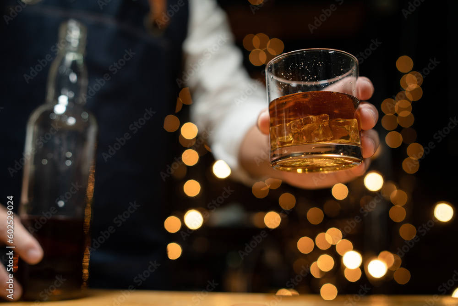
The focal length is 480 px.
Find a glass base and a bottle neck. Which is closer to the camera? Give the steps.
Glass base: pixel (316, 158), depth ≈ 41.6 cm
Bottle neck: pixel (68, 70), depth ≈ 50.6 cm
Compare the depths: 41.6 < 50.6
Closer to the camera: glass base
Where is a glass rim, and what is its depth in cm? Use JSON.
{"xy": [310, 50], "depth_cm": 41.5}
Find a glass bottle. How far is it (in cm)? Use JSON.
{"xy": [61, 178], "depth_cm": 48.2}
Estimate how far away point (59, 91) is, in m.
0.500
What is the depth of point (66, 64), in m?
0.504
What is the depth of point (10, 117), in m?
0.672
